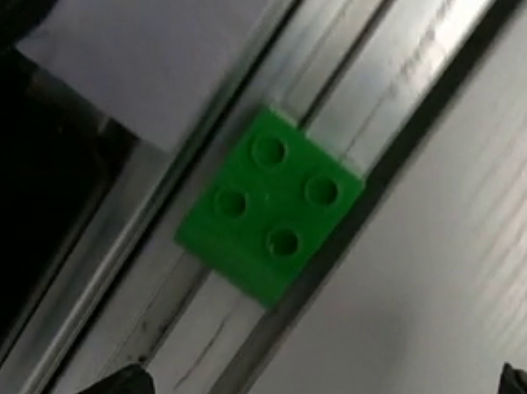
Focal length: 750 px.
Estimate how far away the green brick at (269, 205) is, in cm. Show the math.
Real size ≈ 4.0 cm
Opposite edges: (220, 272), (315, 146)
Apparent size = √((315 − 220)² + (272 − 146)²) = 158 px
Distance = focal length × real size / apparent size = 750 × 4.0 / 158 = 19.0 cm
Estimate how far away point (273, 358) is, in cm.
20.2
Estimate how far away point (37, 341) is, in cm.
20.5
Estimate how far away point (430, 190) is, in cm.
18.9
